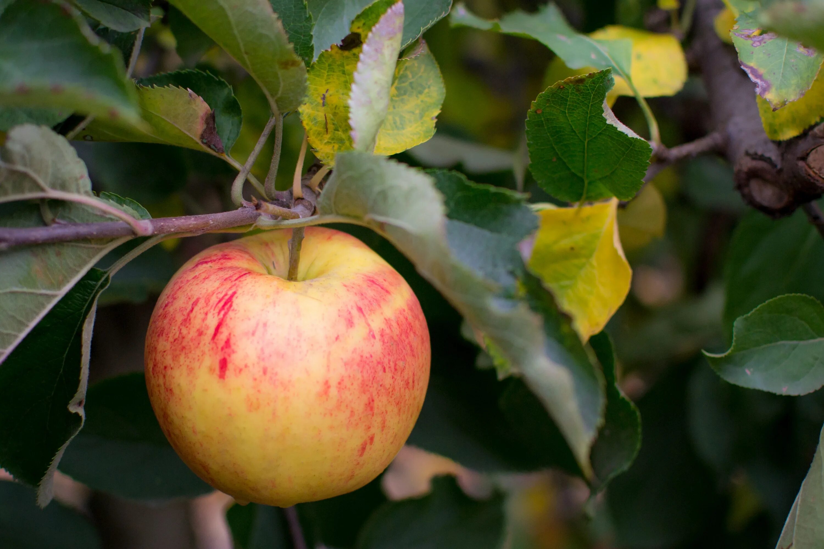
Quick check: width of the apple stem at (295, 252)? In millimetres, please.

3 millimeters

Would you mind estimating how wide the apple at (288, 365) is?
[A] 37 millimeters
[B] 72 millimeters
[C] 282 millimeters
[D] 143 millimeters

B

